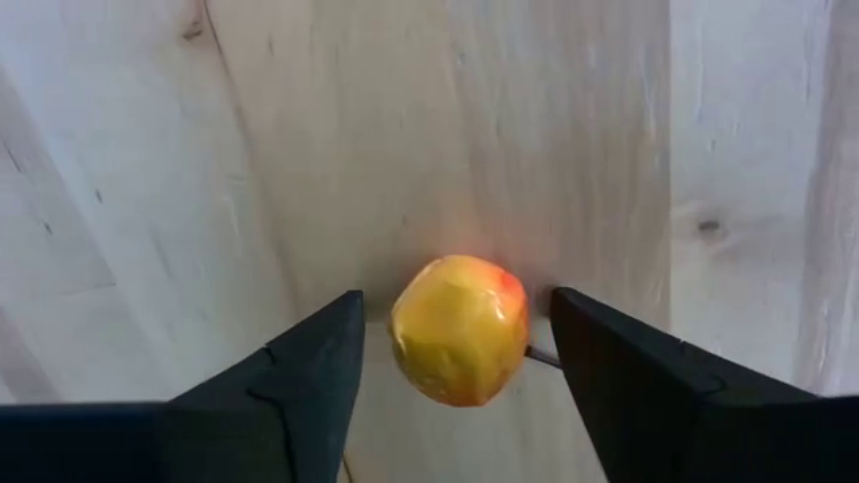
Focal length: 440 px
<question>Robot, how far are your fingertips from the yellow fruit located at (458, 328)? Answer in centimetres. Roughly is fine.</question>
<answer>2</answer>
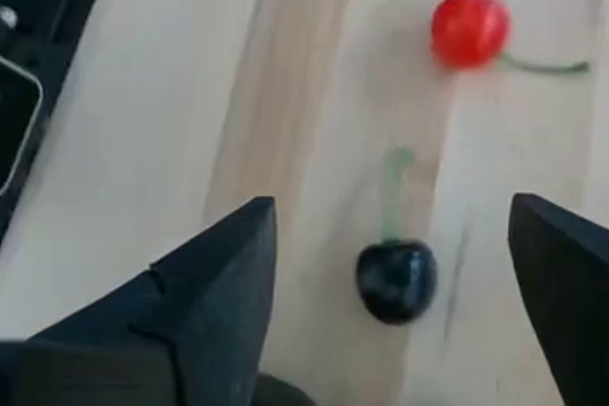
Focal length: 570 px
<question>Robot, how far are your fingertips from the green stem located at (547, 70)? Answer in centimetres. Roughly is fine.</question>
<answer>11</answer>
